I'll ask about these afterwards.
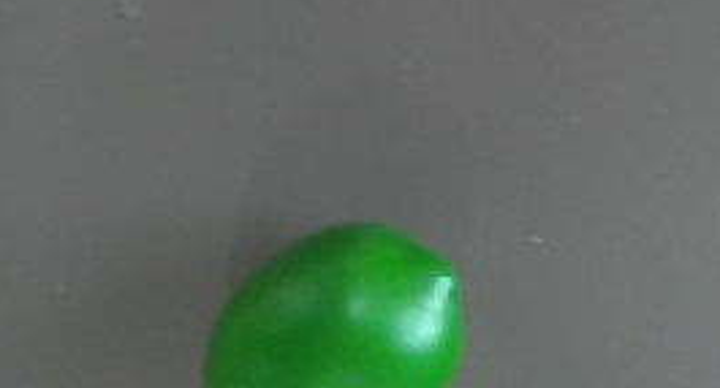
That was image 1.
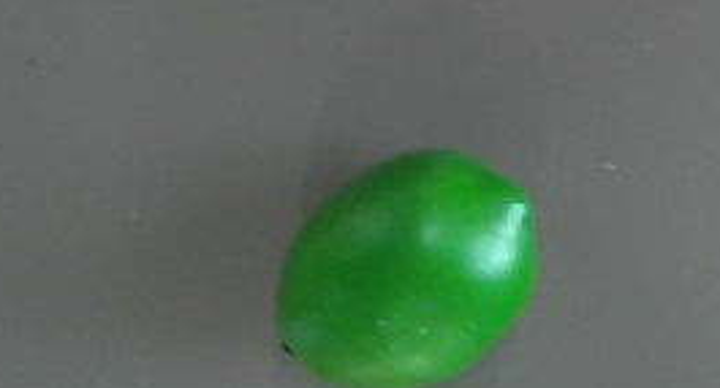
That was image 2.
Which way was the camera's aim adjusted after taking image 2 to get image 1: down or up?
up
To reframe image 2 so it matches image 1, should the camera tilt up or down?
up
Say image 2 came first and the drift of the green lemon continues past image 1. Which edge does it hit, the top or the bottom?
the bottom
